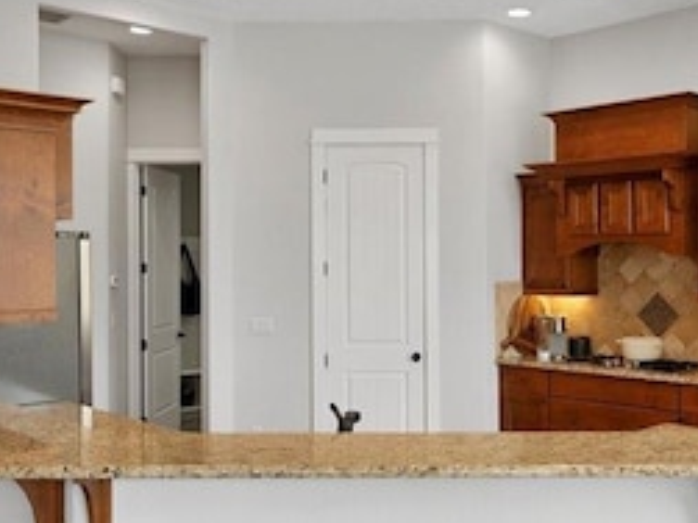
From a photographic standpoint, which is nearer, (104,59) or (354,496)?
(354,496)

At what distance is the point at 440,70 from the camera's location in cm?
588

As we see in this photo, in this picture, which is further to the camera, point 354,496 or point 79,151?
point 79,151

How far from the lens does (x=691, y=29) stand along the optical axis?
18.6ft

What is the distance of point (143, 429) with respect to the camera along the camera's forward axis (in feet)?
8.92

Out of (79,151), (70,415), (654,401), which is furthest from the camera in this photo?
(79,151)

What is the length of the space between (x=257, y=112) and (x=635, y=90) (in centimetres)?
243

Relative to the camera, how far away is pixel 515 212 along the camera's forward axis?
6.08 metres

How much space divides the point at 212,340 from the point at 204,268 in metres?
0.45

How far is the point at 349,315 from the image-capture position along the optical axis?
584cm

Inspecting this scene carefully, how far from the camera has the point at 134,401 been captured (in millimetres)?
6734

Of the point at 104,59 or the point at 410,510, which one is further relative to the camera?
the point at 104,59

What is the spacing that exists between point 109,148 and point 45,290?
8.37 feet

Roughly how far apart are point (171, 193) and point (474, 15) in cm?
279

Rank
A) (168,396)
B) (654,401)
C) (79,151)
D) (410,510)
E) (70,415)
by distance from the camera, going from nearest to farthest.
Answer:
(410,510) → (70,415) → (654,401) → (79,151) → (168,396)

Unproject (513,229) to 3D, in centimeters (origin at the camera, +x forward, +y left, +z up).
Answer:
(605, -108, 21)

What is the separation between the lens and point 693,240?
535 centimetres

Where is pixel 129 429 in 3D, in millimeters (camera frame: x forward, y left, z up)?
(2709, 627, -484)

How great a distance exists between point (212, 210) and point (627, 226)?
8.33 ft

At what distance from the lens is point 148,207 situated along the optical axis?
22.4 feet

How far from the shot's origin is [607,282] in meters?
6.06

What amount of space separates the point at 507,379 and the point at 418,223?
114 centimetres

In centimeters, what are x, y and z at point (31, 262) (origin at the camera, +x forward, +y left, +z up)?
(399, 132, -1)
